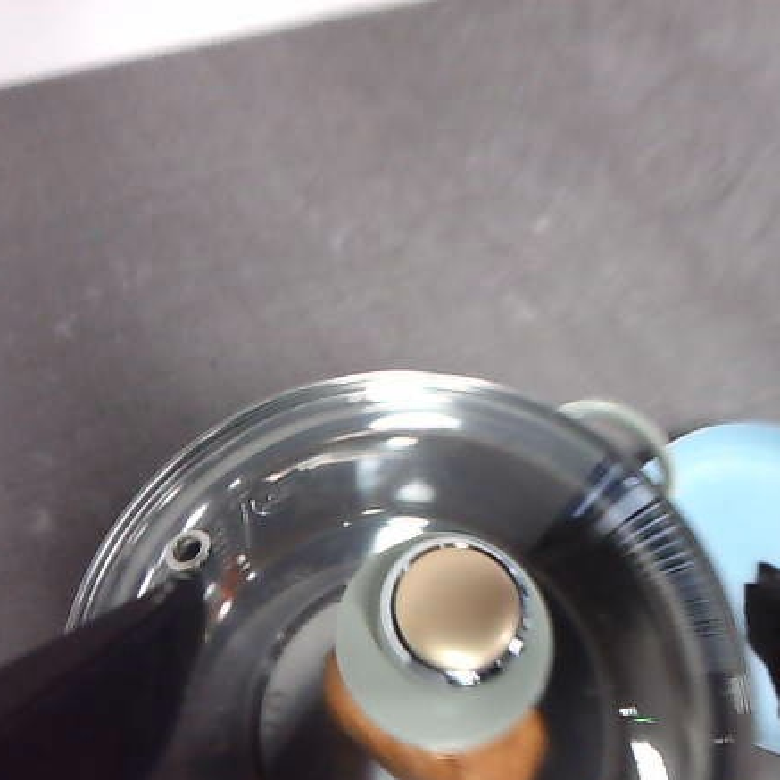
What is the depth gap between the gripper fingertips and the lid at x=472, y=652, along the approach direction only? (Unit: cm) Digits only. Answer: 9
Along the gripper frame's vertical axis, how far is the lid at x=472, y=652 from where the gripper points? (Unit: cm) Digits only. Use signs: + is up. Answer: -8
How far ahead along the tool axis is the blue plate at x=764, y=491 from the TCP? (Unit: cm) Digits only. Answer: 35
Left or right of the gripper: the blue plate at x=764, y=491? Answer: right
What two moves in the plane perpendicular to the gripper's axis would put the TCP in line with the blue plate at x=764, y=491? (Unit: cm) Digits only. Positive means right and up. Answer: 18, -14
